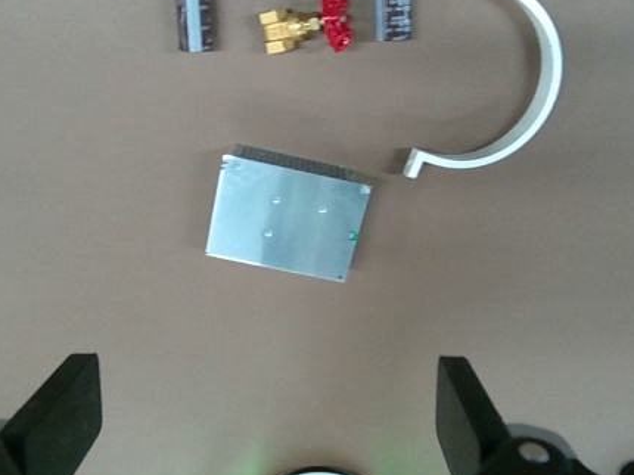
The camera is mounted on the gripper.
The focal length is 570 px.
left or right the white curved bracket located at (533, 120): Right
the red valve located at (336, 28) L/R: Right
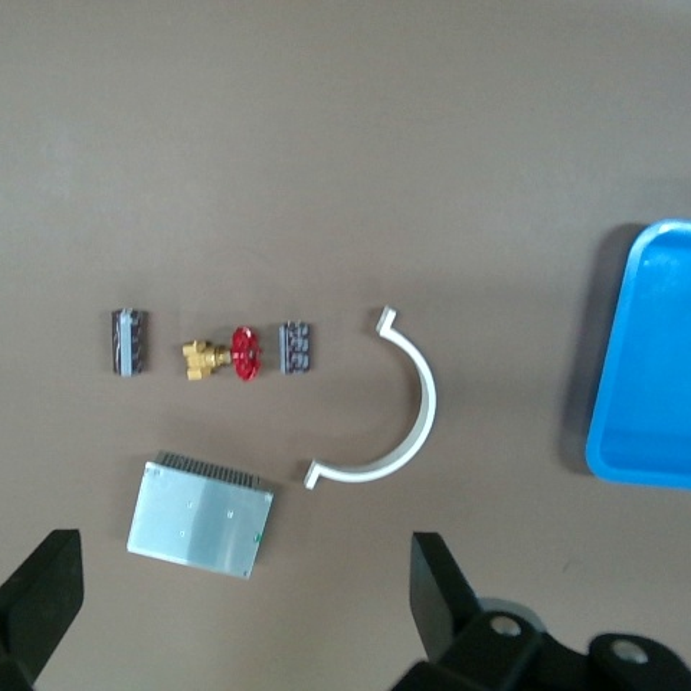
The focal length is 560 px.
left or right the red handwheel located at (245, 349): Left
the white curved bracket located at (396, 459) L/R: Right
